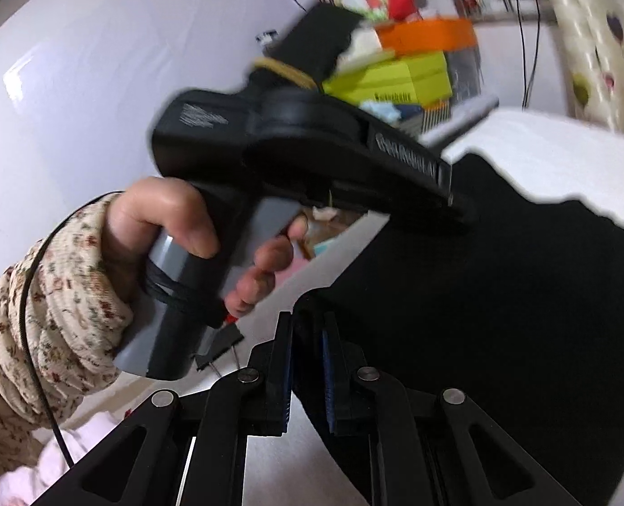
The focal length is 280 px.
camera to the pants at (508, 309) distance pls
No need to be exact. Write numbers in words.
one hundred thirty-two millimetres
which one is more distant pixel (403, 299) or pixel (285, 331)
pixel (403, 299)
how far away is pixel (453, 313) from the camera in this shot
No need to be exact. Write numbers in words.
one hundred forty-five millimetres
I want to know how far pixel (530, 208) is from the camera. No need to be exact. Write numbers in words.
one hundred sixty-five millimetres
